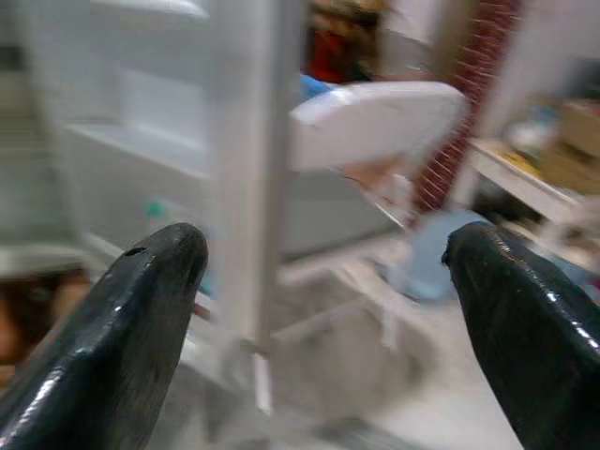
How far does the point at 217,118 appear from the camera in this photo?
0.43 metres

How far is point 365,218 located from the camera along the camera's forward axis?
91.3cm

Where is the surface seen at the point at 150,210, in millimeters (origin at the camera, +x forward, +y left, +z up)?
(732, 288, 19)

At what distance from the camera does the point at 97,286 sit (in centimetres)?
6.8

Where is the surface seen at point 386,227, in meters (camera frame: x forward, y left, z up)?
(0.898, -0.204, -0.016)

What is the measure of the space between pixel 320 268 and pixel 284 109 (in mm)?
395

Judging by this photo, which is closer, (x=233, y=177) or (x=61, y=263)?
(x=233, y=177)

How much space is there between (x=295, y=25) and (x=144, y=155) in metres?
0.28

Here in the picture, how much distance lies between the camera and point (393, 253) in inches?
35.60

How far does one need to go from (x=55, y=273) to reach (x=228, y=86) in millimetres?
742

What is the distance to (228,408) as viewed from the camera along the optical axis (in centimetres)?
89.2

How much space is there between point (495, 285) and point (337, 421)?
93.2 cm

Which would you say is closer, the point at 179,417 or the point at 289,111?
the point at 289,111

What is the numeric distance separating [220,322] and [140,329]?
1.863 ft

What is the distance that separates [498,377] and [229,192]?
0.44 metres

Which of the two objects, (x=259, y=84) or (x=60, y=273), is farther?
(x=60, y=273)

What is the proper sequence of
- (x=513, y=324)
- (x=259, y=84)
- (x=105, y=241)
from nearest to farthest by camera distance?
(x=513, y=324)
(x=259, y=84)
(x=105, y=241)

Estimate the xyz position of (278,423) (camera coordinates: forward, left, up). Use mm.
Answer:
(874, 49, -467)

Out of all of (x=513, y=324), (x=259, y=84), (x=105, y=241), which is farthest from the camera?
(x=105, y=241)

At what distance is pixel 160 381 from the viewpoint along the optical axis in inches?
3.01

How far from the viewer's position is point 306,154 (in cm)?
57.5

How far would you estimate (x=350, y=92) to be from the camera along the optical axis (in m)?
0.53

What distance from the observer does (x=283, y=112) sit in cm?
48.2
